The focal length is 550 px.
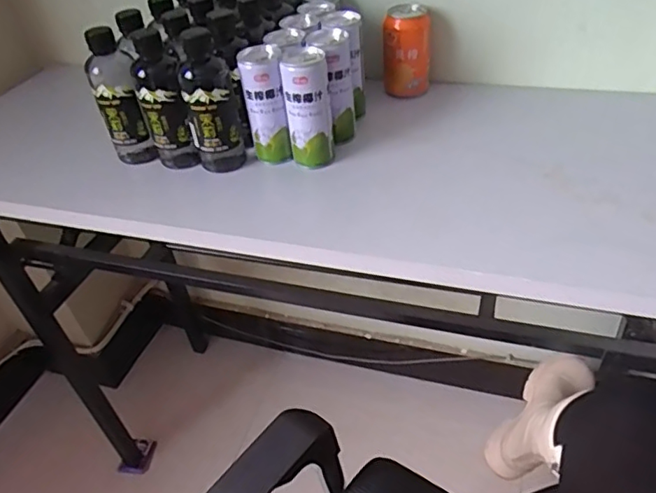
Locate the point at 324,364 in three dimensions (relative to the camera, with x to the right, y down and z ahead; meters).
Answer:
(-0.010, 0.292, 1.363)

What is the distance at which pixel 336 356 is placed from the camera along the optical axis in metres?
1.36

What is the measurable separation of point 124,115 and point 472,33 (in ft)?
1.61

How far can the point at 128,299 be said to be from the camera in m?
1.43

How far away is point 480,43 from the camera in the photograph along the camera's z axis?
0.79 m

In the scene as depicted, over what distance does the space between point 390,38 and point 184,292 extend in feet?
2.85

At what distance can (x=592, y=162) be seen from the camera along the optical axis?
2.107 feet

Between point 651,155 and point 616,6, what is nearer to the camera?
point 651,155

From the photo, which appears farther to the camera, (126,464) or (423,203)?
(126,464)

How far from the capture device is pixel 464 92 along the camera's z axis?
806mm

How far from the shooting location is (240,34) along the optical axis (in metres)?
0.71

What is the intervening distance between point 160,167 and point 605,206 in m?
0.56

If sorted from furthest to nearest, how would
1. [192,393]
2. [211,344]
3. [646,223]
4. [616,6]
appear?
[211,344]
[192,393]
[616,6]
[646,223]

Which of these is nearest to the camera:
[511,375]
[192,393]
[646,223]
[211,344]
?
[646,223]

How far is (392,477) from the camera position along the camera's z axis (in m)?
0.70

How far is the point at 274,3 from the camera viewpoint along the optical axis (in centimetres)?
76.0

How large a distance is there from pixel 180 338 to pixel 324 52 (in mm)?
1155

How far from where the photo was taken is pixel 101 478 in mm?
1254

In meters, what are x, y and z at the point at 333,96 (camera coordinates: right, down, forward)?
(0.006, -0.183, 0.675)

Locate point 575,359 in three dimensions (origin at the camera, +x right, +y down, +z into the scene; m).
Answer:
(0.450, 0.206, 1.002)

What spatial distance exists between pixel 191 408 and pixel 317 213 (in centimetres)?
82.5

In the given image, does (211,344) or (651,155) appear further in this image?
(211,344)

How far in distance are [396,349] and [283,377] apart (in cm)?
29.0
